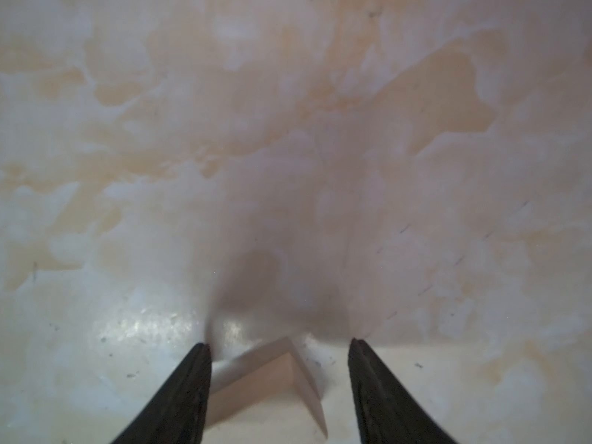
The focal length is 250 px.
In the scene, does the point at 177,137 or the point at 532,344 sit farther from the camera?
the point at 532,344

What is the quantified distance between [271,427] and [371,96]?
0.121 meters

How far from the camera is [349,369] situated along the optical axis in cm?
10.5

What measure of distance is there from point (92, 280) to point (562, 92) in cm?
18.1

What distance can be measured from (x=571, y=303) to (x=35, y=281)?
0.707 feet

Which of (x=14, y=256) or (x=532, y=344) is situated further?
(x=532, y=344)

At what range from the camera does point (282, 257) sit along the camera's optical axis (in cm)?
9.5

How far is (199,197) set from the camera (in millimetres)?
85

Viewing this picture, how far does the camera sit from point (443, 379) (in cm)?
11.9

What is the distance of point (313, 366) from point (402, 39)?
4.67 inches

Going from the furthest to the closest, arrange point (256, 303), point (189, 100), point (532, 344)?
1. point (532, 344)
2. point (256, 303)
3. point (189, 100)

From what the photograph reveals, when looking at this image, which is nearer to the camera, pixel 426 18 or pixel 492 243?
pixel 426 18

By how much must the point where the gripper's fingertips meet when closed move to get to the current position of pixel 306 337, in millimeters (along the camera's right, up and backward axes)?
(10, 3, -8)

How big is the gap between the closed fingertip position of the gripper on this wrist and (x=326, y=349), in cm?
2.1

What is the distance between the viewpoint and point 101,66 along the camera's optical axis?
2.82 inches

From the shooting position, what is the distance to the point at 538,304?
115 mm

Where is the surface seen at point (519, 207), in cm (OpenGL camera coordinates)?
(8.6, 0.5, -10.3)

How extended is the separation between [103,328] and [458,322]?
144mm

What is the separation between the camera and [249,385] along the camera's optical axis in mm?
100

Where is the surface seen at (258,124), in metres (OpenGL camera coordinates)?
(-0.013, 0.031, -0.082)

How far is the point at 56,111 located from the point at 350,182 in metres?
0.099

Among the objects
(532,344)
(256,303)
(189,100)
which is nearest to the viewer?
(189,100)

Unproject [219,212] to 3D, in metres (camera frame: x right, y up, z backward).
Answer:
(-0.028, 0.003, -0.087)

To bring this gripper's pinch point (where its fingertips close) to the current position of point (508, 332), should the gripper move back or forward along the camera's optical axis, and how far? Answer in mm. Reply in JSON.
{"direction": "forward", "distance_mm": 20}

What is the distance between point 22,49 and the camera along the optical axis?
2.66 inches

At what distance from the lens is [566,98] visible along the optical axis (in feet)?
0.312

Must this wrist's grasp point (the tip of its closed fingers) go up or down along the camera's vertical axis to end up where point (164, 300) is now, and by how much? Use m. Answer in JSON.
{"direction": "up", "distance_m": 0.020}
